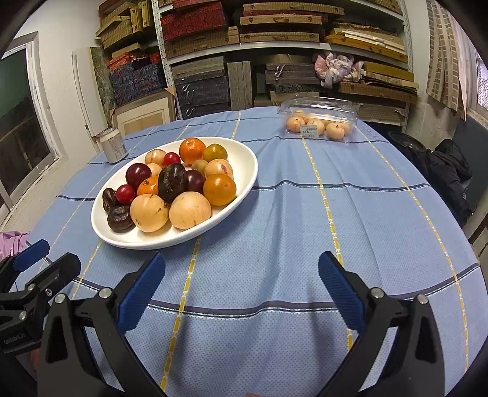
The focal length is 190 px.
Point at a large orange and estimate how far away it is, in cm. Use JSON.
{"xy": [192, 148], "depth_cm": 29.6}
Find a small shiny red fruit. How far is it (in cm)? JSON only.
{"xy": [126, 193], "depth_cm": 21.7}
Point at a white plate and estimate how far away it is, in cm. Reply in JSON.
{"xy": [243, 160], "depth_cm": 27.6}
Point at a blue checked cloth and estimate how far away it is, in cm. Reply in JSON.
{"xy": [263, 328], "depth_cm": 12.4}
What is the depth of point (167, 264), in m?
0.182
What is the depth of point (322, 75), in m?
0.931
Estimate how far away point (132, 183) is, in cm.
23.1
